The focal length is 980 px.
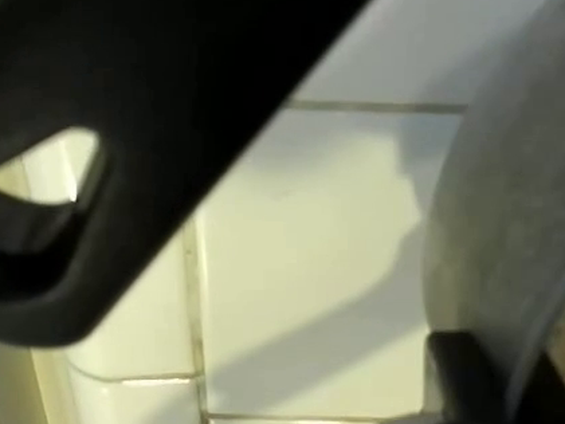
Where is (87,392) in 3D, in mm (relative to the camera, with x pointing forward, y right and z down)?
(300, -59, 55)

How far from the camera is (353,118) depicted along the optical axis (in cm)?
23.5

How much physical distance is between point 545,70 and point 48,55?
0.087 meters

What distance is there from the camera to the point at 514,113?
0.156 meters

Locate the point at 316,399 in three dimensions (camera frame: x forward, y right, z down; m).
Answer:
(0.298, 0.010, 0.057)

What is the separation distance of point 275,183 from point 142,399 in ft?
0.300

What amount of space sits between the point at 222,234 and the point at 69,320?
142mm

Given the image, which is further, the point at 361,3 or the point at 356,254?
the point at 356,254

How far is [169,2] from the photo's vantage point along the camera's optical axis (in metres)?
0.090

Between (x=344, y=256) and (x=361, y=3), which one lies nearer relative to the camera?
(x=361, y=3)

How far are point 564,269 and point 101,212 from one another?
6.4cm

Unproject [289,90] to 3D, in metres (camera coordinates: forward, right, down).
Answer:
(0.095, 0.001, -0.012)

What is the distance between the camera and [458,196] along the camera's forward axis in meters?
0.169

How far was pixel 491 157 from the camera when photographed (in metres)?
0.159

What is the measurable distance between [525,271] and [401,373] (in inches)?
6.08

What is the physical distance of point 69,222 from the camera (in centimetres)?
11.0

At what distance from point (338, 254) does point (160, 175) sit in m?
0.163

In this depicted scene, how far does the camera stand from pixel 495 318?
148mm

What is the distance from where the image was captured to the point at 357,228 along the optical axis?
0.256 meters

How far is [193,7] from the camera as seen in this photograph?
9.0 centimetres
